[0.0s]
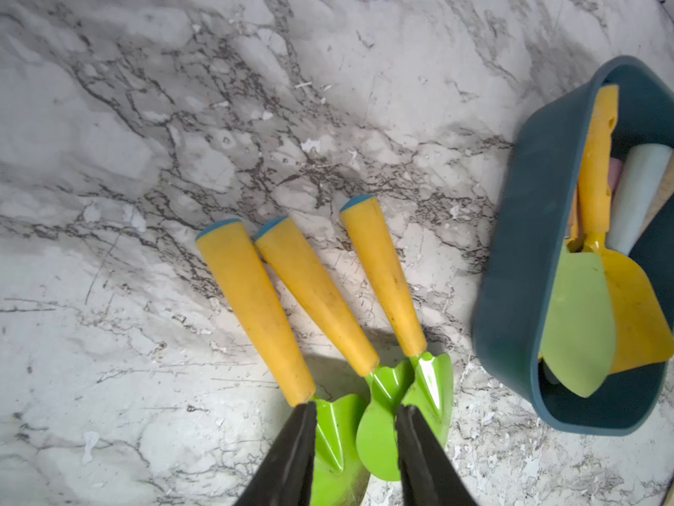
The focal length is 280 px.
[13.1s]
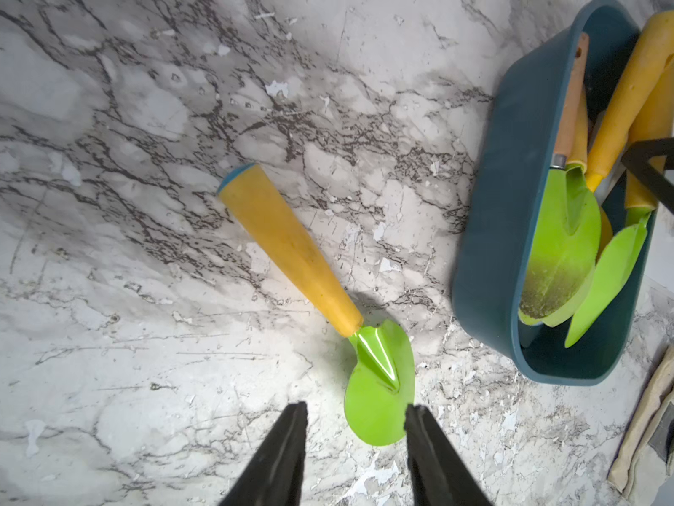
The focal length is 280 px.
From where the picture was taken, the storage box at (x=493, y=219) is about 19.4 centimeters away.
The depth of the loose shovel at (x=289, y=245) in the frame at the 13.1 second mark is 14.6 centimeters.
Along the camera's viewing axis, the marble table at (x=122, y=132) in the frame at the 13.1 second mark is 14.0 centimeters out.
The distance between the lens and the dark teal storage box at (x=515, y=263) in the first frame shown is 19.5 centimeters.
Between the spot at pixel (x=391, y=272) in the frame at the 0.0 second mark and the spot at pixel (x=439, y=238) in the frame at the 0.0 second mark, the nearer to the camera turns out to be the spot at pixel (x=391, y=272) in the frame at the 0.0 second mark.
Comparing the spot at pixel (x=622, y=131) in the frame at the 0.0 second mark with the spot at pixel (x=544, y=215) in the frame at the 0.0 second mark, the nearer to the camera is the spot at pixel (x=544, y=215) in the frame at the 0.0 second mark.
